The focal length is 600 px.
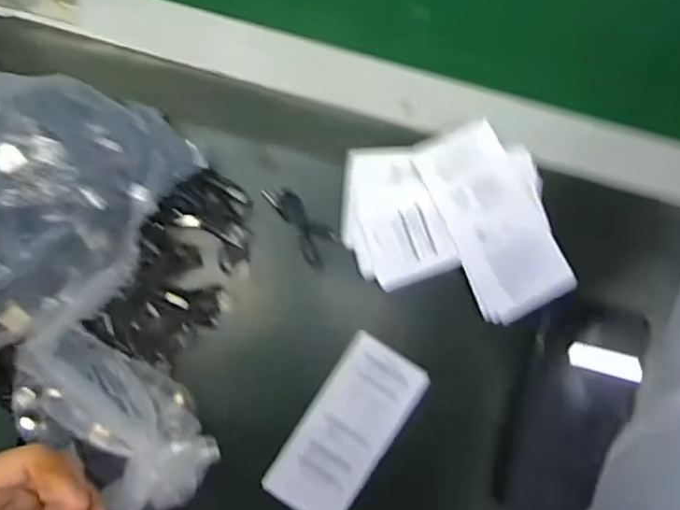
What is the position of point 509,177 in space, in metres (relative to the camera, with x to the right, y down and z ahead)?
(0.114, -0.053, 0.407)

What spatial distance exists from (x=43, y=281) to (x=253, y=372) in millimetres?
362

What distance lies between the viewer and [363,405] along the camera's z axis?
41.3 cm

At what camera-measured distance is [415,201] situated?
0.40 metres

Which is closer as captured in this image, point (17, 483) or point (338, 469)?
point (17, 483)

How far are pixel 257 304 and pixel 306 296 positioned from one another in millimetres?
55

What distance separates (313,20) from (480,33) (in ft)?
0.72

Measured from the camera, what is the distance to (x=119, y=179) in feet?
1.06

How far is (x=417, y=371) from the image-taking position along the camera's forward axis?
0.42m

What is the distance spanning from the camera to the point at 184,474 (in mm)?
333

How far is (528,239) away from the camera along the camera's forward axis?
0.41 m

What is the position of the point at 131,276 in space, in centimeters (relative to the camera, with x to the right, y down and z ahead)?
(-11.6, 1.2, 33.0)

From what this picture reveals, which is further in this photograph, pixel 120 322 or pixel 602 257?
pixel 602 257

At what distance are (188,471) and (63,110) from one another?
0.21m

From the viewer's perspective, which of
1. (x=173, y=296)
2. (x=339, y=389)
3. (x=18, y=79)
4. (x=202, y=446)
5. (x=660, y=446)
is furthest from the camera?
(x=339, y=389)

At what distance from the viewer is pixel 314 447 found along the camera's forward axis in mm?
408

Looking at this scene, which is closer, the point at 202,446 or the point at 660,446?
the point at 660,446

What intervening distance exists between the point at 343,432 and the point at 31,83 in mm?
286

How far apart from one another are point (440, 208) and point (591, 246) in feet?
0.72

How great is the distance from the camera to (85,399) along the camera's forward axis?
12.72 inches

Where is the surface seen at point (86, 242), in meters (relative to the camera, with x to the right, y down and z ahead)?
(-0.138, -0.007, 0.319)

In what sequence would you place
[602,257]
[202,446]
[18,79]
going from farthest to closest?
[602,257], [202,446], [18,79]

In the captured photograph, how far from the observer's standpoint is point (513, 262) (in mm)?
410
